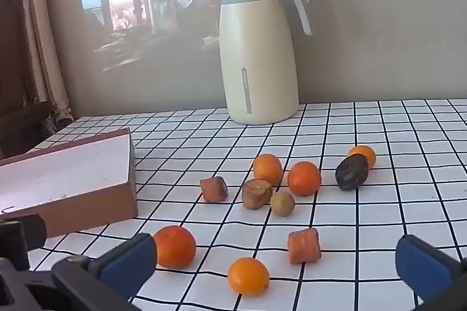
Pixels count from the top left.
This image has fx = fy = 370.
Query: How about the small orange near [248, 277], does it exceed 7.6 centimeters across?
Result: No
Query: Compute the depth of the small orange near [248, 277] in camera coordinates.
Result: The depth is 27.7 centimeters.
